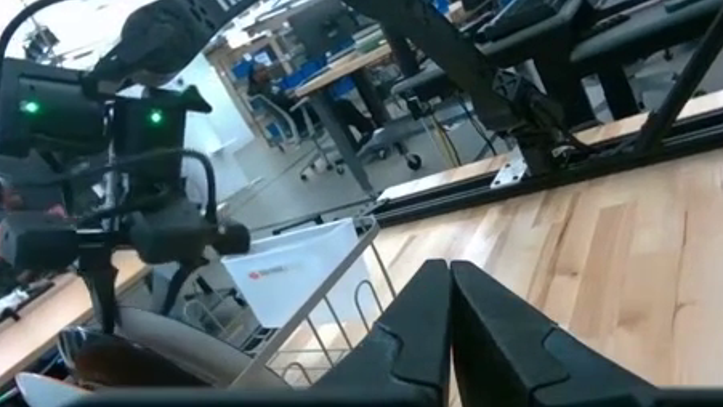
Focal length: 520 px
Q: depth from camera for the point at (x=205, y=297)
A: 3.420 metres
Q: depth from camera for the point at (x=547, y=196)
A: 0.690 metres
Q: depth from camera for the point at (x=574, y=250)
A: 0.550 metres
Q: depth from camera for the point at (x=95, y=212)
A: 0.428 metres
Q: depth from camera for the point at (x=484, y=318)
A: 0.077 metres
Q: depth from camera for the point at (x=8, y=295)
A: 2.555 metres
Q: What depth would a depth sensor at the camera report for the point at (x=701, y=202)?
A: 0.500 metres
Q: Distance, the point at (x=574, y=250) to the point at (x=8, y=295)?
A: 2.771 metres
